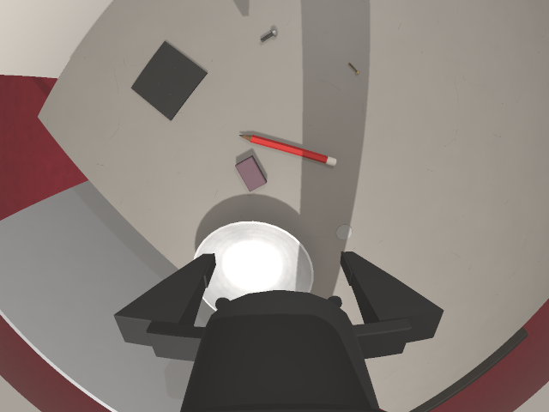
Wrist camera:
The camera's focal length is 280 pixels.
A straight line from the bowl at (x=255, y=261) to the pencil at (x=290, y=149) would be 174 mm long.
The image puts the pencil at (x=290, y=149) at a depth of 354 mm.
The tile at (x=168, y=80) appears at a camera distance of 331 mm.
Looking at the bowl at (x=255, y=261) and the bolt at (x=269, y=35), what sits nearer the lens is the bolt.
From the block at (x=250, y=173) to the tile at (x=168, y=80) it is 174 mm.
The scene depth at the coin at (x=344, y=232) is 398 mm.
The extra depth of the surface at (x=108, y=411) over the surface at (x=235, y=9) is 1416 mm.
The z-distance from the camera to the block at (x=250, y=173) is 361 mm.
